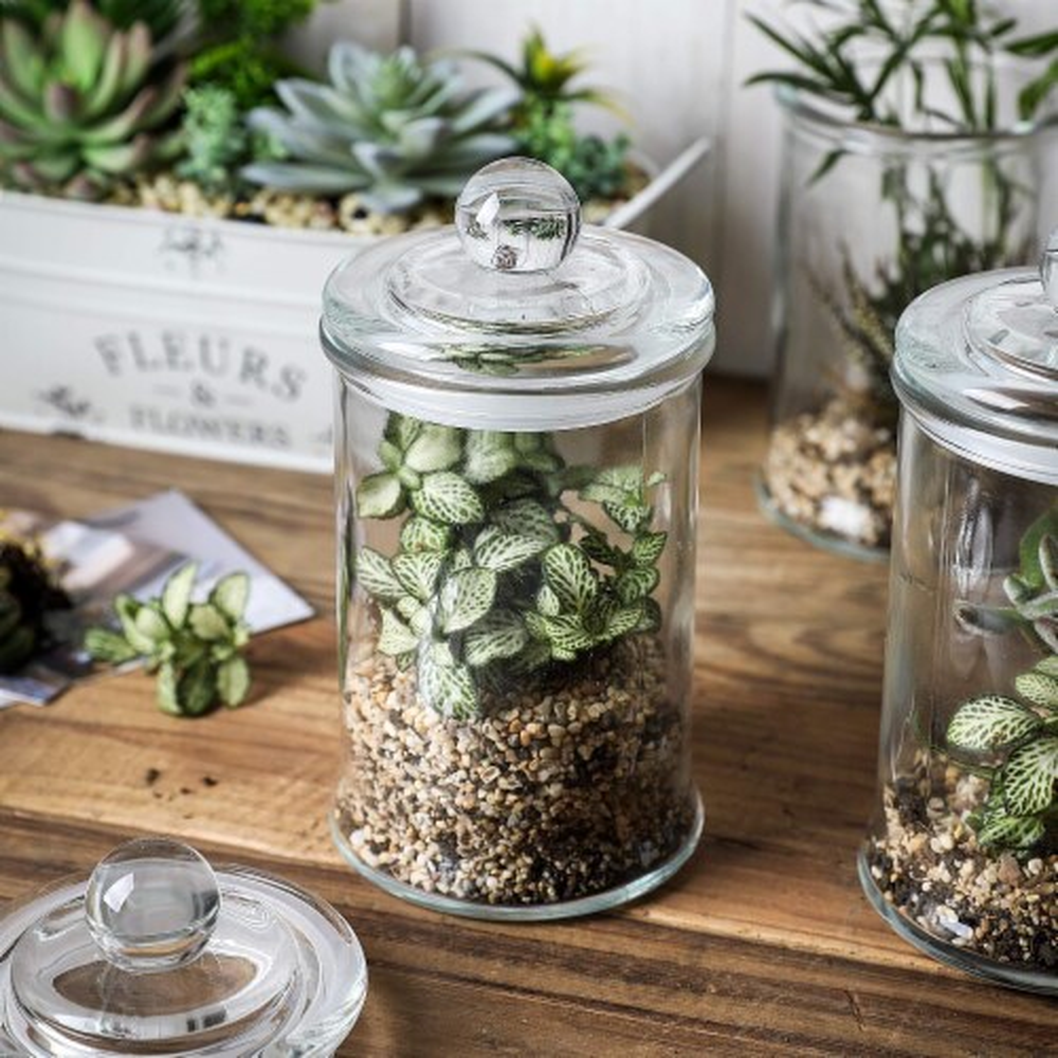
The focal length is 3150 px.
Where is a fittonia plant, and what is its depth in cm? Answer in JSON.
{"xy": [502, 557], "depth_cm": 86.6}
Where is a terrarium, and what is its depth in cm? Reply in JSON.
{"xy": [519, 553], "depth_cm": 86.6}
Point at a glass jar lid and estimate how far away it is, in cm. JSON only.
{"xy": [517, 312], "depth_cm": 86.2}
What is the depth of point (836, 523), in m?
1.12
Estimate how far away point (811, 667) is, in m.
1.04
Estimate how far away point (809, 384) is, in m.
1.15
